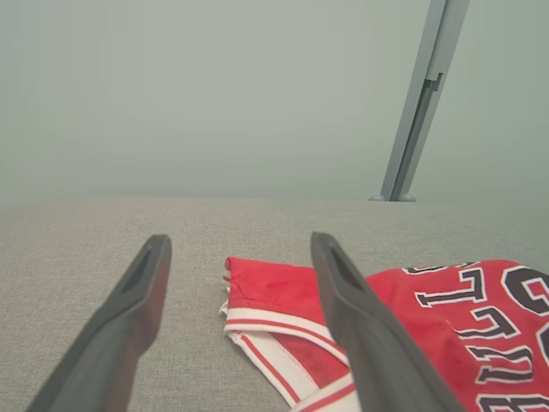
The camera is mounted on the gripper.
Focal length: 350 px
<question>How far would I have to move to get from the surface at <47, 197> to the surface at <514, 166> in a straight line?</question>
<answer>103.7cm</answer>
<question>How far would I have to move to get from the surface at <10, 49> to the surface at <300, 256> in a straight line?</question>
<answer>62.3cm</answer>
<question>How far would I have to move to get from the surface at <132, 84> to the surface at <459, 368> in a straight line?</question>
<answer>64.7cm</answer>
